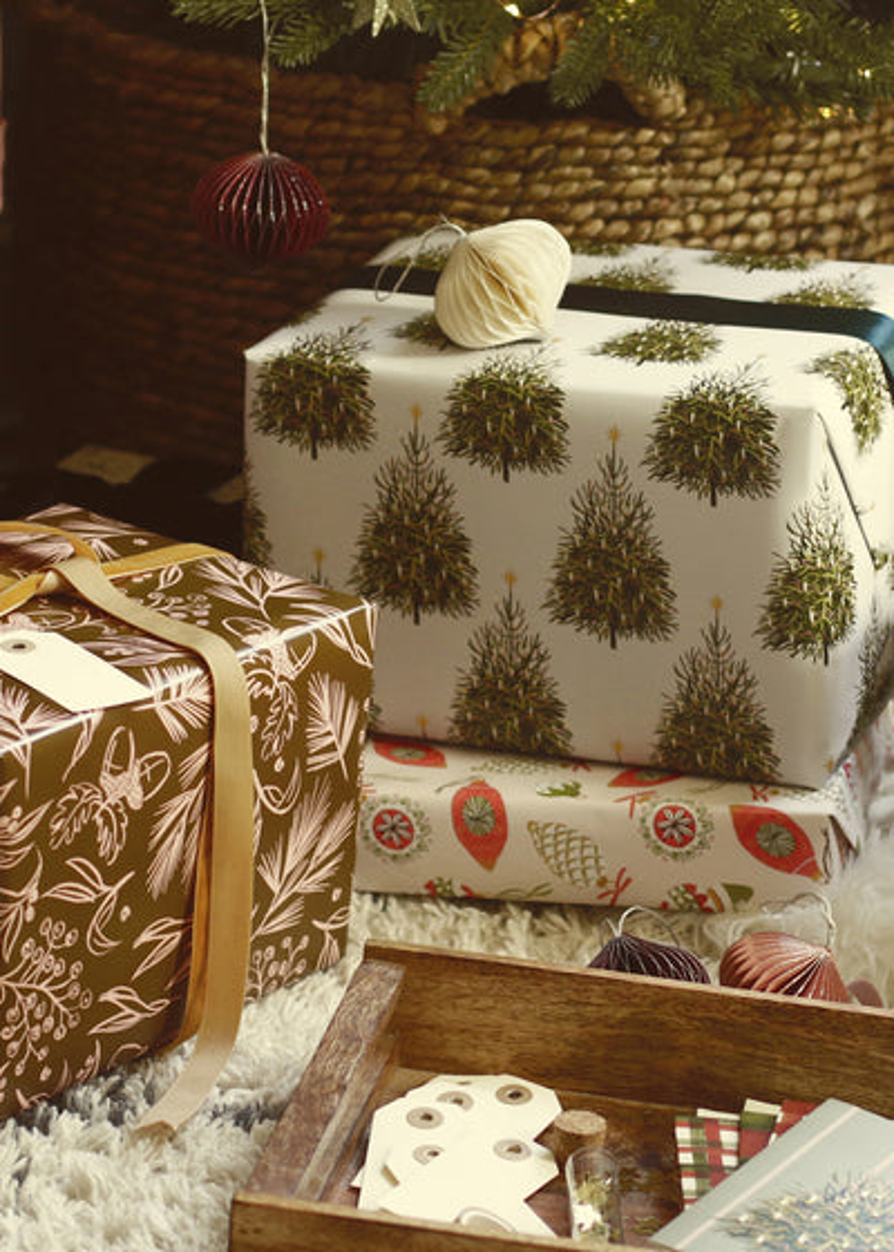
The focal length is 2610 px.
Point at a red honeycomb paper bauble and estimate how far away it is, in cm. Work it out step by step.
Pixel: (260, 206)
Endpoints: (193, 197), (327, 217)
Apparent size = √((327 - 193)² + (217 - 197)²) = 135 px
Real size ≈ 7.8 cm
Distance from the camera = focal length · real size / apparent size = 2610 · 7.8 / 135 = 150.8 cm
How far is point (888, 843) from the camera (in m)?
1.46
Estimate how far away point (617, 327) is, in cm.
147.4
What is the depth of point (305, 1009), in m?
1.37
